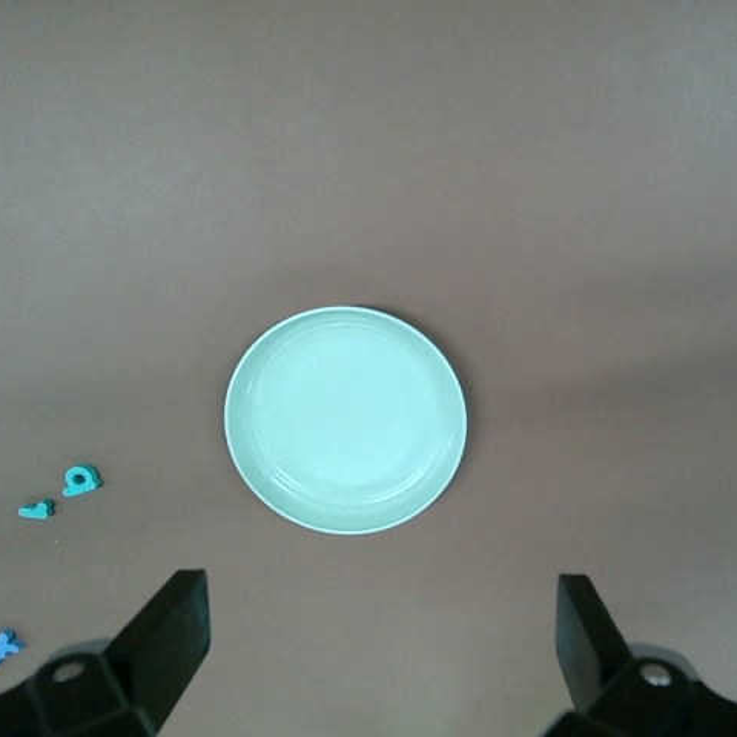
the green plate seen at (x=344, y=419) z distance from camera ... 509 mm.
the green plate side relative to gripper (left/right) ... Left.
